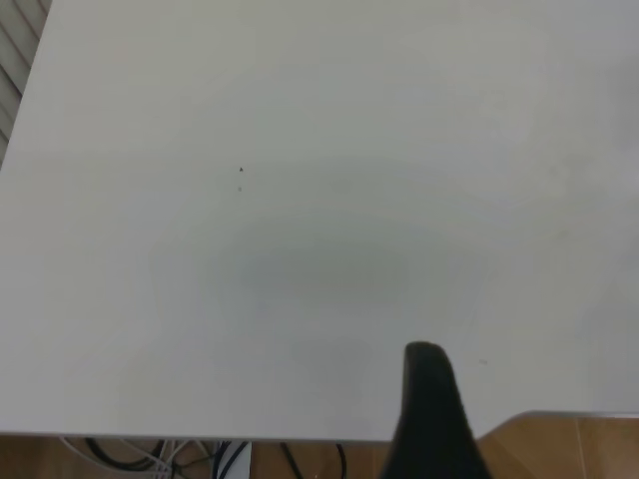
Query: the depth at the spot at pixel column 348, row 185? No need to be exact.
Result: About 55 cm.
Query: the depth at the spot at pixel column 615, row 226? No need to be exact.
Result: About 52 cm.
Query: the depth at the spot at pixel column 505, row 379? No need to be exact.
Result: About 47 cm.
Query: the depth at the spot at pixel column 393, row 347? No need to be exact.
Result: About 48 cm.
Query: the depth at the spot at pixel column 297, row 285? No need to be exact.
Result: About 50 cm.
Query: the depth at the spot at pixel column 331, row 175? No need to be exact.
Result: About 55 cm.
